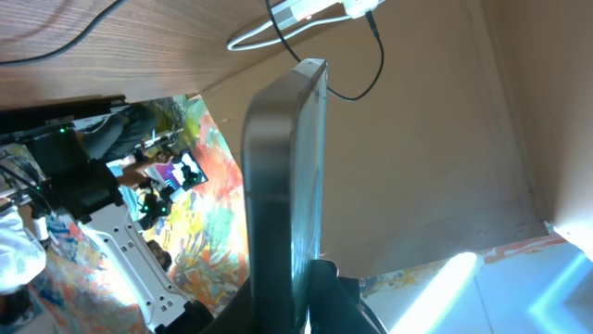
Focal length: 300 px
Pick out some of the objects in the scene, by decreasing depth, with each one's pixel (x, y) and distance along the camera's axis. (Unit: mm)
- fluorescent light: [438, 297], 2168 mm
- white cable: [233, 45], 537 mm
- black cable: [97, 19], 248 mm

